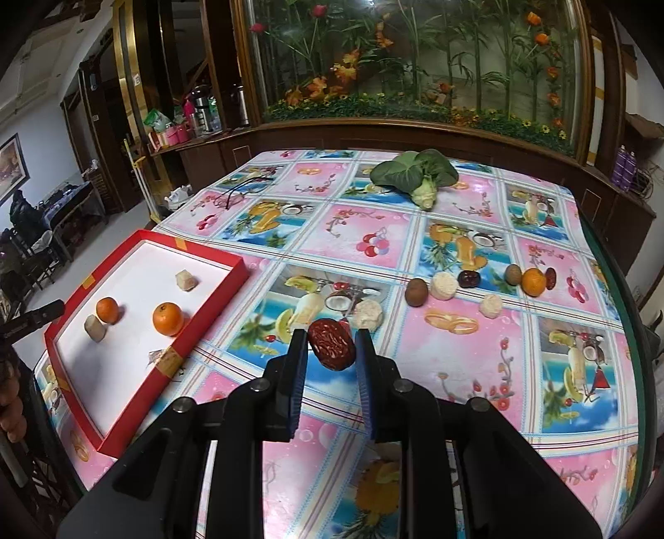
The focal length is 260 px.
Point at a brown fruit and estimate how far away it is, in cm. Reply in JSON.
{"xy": [416, 292], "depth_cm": 21.8}
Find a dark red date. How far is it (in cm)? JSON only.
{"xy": [332, 343], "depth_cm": 11.3}
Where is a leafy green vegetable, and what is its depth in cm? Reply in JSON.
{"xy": [415, 174], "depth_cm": 33.9}
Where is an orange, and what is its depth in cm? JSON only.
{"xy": [533, 282], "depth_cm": 20.5}
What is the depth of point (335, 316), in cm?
23.1
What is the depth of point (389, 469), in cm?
12.9
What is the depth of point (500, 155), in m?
0.861
